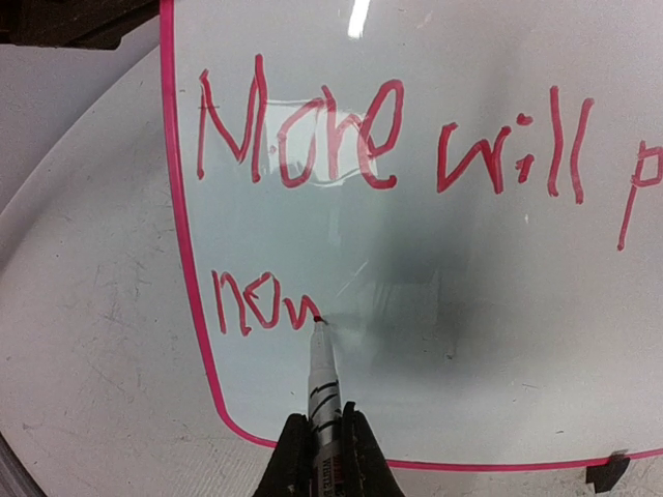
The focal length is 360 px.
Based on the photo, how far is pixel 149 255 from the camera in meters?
0.31

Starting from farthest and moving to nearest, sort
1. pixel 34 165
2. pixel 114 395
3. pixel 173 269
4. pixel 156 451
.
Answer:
pixel 34 165 > pixel 173 269 > pixel 114 395 > pixel 156 451

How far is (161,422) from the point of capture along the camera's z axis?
0.739ft

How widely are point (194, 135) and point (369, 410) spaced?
141mm

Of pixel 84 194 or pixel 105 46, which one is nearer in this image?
pixel 105 46

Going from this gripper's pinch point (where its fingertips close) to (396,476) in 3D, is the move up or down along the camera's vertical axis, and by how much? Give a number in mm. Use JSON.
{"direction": "down", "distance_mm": 90}

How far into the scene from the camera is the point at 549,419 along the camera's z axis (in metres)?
0.14

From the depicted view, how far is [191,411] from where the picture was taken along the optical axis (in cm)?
22.8

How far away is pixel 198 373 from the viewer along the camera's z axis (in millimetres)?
243

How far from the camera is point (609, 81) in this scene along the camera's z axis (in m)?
0.08

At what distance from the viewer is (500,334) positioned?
0.13 meters

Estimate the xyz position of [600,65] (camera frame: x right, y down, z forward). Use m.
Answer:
(0.091, -0.060, 0.082)

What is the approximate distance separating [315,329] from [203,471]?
0.520 feet

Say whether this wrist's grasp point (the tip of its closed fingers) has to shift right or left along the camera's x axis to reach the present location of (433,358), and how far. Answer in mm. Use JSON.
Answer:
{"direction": "right", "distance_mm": 43}

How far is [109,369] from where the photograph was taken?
0.25 metres

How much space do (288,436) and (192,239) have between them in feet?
0.30

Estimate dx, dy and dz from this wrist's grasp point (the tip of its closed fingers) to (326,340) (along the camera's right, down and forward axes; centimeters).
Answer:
(-0.1, -1.7, 3.7)

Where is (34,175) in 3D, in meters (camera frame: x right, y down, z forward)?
(-0.469, -0.119, 0.440)

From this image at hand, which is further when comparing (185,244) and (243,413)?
(243,413)

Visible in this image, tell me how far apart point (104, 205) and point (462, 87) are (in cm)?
39.5

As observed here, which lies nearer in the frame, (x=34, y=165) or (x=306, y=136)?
(x=306, y=136)

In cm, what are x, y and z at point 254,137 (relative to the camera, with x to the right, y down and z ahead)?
(-2.4, -3.9, 12.0)

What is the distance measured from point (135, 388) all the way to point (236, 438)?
9.6cm

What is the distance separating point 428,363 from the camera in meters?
0.14

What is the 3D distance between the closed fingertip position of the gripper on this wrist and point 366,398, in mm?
63

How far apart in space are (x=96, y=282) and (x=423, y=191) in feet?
1.06

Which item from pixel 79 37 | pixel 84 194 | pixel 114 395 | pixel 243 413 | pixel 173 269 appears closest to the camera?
pixel 79 37
